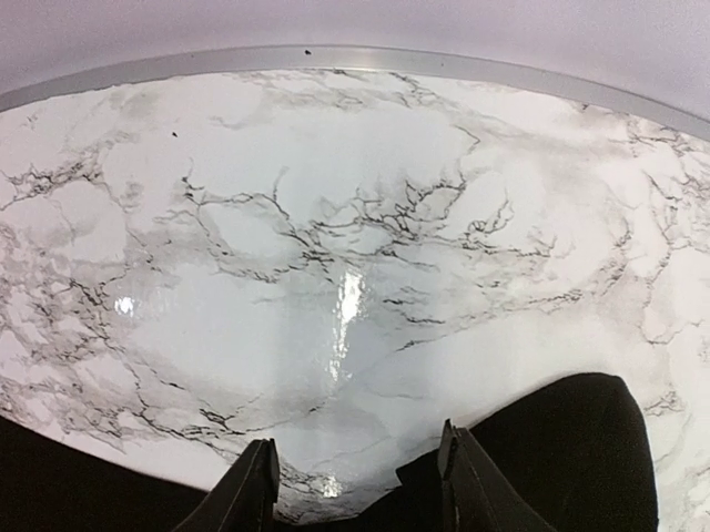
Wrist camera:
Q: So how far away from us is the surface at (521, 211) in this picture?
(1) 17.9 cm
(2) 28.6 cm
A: 1
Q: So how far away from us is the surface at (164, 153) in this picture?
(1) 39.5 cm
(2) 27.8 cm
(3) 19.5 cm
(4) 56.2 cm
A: 3
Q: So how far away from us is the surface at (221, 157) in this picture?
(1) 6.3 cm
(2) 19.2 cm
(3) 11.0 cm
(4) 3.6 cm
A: 2
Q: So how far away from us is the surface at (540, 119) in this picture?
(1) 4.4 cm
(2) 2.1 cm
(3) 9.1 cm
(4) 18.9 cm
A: 4
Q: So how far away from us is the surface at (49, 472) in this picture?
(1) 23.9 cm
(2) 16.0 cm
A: 2
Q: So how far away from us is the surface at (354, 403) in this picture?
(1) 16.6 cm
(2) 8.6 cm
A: 1
